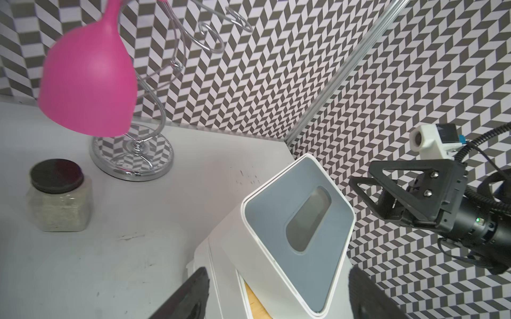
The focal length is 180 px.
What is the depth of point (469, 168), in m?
0.471
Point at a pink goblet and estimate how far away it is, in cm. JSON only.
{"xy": [88, 82], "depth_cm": 19.0}
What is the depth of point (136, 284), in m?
0.292
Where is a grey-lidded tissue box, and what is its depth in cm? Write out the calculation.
Location: (298, 221)
Endpoints: (252, 193), (336, 284)
Apparent size = √((336 - 252)² + (284 - 193)²) = 124 px
Actual size ≈ 13.5 cm
Depth = focal length · actual size / apparent size = 180 · 13.5 / 124 = 19.6 cm
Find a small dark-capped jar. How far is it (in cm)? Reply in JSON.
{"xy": [59, 196], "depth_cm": 22.6}
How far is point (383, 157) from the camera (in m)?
0.612
